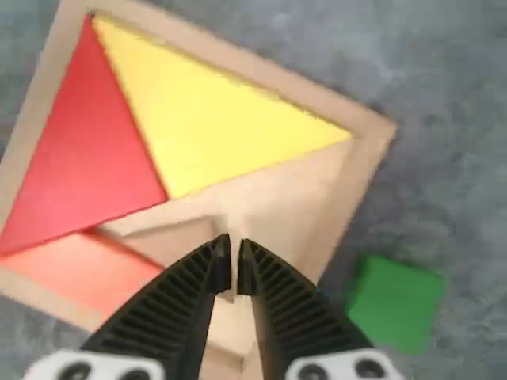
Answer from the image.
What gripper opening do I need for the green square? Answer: around 1.3 inches
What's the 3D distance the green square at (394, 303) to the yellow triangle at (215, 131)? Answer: around 3.8 inches
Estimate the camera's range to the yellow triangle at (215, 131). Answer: around 5.2 inches
